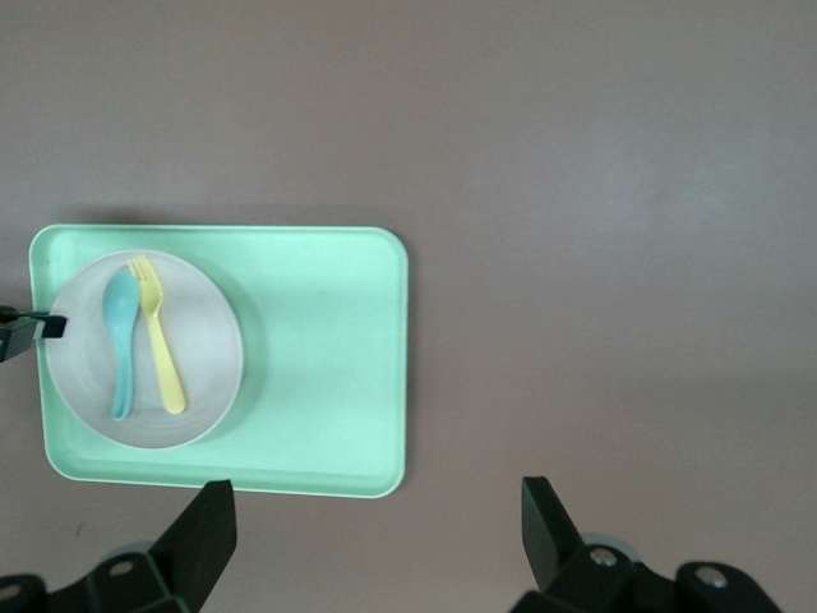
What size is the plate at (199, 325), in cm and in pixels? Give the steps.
Real size ≈ 19.5 cm
Edges: (72, 277), (218, 422)
Size in pixels = √((218 − 72)² + (422 − 277)²) = 206 px
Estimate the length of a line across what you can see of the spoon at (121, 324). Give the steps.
Real size ≈ 14.9 cm
Edges: (121, 271), (121, 419)
Size in pixels = 419 − 271 = 148 px
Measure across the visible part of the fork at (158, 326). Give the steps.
Real size ≈ 15.8 cm
Edges: (140, 256), (180, 412)
Size in pixels = √((180 − 140)² + (412 − 256)²) = 161 px
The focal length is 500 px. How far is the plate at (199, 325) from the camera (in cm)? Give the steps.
Depth = focal length × real size / size in pixels = 500 × 19.5 / 206 = 47.3 cm
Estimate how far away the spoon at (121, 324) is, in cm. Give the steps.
Depth = focal length × real size / size in pixels = 500 × 14.9 / 148 = 50.3 cm
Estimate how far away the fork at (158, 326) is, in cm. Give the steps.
Depth = focal length × real size / size in pixels = 500 × 15.8 / 161 = 49.1 cm
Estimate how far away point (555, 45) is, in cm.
42.8
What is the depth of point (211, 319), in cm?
48.4
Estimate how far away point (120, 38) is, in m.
0.462
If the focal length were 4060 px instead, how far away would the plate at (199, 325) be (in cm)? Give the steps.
Depth = focal length × real size / size in pixels = 4060 × 19.5 / 206 = 384.3 cm
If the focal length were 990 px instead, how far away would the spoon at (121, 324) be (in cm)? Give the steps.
Depth = focal length × real size / size in pixels = 990 × 14.9 / 148 = 99.7 cm
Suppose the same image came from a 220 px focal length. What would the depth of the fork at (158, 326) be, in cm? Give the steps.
Depth = focal length × real size / size in pixels = 220 × 15.8 / 161 = 21.6 cm
